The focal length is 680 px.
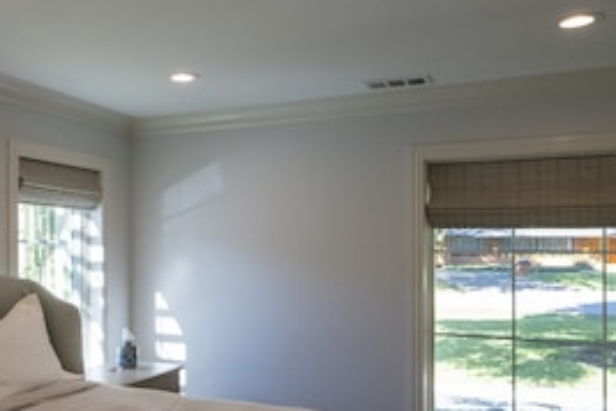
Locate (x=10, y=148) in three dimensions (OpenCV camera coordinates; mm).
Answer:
(-1650, -317, 3615)

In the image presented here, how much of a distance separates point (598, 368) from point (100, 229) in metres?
3.08

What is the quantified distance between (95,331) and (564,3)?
3.12 meters

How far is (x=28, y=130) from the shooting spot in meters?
3.79

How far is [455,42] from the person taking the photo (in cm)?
333

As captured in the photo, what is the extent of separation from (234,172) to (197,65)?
44.5 inches

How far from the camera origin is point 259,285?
4388 mm

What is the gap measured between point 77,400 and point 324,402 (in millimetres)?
1890

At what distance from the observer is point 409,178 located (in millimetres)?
4189

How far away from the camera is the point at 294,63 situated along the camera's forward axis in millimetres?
3540

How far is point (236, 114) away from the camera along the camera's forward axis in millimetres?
4488

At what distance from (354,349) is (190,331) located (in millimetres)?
1150

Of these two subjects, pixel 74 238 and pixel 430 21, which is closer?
pixel 430 21

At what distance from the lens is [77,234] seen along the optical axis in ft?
14.2

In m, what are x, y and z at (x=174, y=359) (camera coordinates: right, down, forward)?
(-0.94, 1.08, 4.57)

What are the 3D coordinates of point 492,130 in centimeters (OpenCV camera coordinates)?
(98, -38, 412)

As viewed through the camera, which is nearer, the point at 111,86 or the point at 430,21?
the point at 430,21

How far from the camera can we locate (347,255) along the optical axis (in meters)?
4.24

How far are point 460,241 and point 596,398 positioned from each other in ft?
3.72

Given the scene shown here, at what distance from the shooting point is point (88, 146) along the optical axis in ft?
14.2
